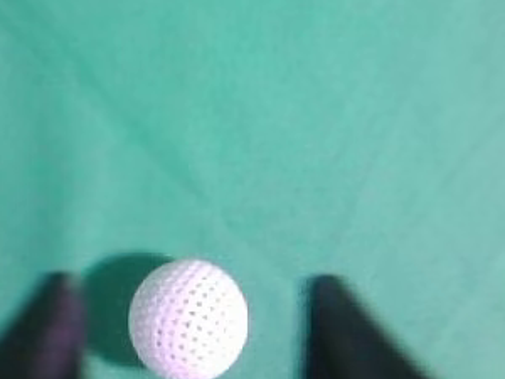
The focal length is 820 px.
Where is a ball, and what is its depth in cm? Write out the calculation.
Pixel: (191, 310)
Endpoints: (145, 278), (231, 364)
Apparent span = √((231 − 145)² + (364 − 278)²) = 122 px
Physical span ≈ 4.0 cm
Depth = focal length × physical span / apparent span = 820 × 4.0 / 122 = 26.9 cm
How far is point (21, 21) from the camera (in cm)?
31.6
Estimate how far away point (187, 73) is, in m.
0.314
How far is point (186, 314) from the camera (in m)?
0.270
